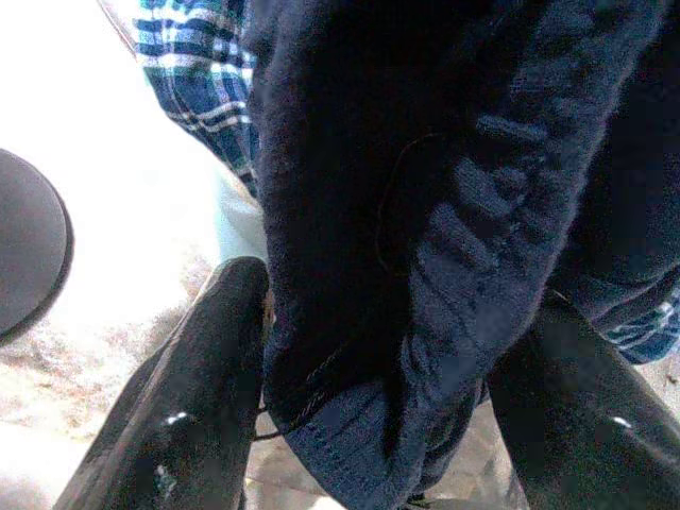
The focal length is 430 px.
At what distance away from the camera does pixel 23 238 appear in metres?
0.599

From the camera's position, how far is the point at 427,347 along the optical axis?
2.78 inches

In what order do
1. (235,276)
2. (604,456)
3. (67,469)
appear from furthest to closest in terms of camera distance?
(67,469)
(235,276)
(604,456)

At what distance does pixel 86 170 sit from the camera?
64.8cm

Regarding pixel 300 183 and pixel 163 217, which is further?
pixel 163 217

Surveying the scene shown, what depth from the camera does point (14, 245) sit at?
23.41 inches

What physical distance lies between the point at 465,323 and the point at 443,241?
0.53 inches

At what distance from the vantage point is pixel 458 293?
6.6 cm

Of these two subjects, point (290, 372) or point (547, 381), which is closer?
point (547, 381)

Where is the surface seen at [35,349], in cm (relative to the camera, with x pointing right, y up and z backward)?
(-42.9, -13.2, -59.7)

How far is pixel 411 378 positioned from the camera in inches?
2.96

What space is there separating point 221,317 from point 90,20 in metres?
0.812

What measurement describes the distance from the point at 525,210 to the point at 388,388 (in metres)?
0.046

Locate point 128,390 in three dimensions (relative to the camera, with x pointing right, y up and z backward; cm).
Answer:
(-3.1, -1.9, -6.1)

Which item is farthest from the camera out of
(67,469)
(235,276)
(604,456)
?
(67,469)

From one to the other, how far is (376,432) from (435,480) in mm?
25

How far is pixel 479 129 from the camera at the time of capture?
0.067 meters

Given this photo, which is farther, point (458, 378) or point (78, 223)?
point (78, 223)

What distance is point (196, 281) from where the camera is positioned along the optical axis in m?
0.655

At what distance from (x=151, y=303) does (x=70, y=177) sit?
0.732 feet

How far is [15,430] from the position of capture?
575 millimetres

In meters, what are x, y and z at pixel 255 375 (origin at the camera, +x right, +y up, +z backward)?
(-0.016, -0.021, -0.075)

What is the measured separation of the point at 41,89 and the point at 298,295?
0.769m
